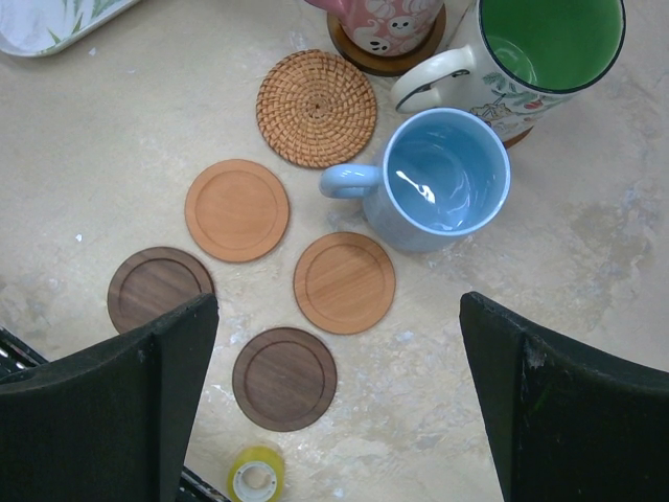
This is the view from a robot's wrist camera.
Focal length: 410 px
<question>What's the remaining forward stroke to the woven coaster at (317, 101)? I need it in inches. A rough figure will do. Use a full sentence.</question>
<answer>The approach-axis offset between the TCP and the woven coaster at (317, 101) is 10 inches.</answer>
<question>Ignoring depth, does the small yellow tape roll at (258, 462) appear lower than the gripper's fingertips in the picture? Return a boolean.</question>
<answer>True.</answer>
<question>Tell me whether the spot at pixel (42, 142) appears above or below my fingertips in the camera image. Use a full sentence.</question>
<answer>In the camera image, the spot at pixel (42, 142) is above the fingertips.</answer>
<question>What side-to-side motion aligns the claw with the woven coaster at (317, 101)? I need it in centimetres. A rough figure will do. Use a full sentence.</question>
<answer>The horizontal offset in the image from the tool tip to the woven coaster at (317, 101) is 2 centimetres left.</answer>
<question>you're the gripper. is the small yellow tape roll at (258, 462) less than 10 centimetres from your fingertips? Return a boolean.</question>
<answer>false</answer>
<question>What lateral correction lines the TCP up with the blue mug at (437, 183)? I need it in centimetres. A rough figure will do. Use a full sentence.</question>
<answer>The arm's lateral step to align the jaws with the blue mug at (437, 183) is 9 centimetres right.</answer>
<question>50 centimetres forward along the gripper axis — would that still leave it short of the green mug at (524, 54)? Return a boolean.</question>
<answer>false</answer>
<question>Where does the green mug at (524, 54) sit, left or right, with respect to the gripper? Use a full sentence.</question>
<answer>Relative to my fingers, the green mug at (524, 54) is on my right.</answer>
